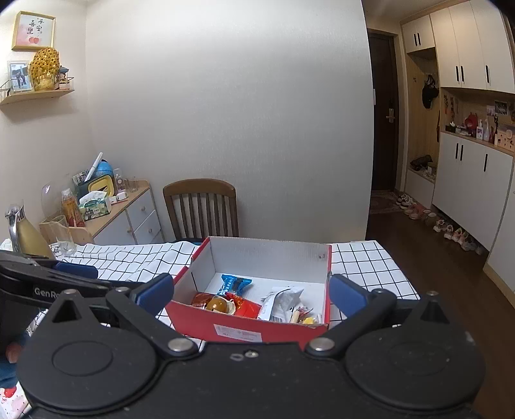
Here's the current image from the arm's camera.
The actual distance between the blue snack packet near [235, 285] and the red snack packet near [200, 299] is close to 3.4 inches.
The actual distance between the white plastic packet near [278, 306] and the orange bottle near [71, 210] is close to 34.8 inches.
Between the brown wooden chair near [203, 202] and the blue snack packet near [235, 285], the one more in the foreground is the blue snack packet.
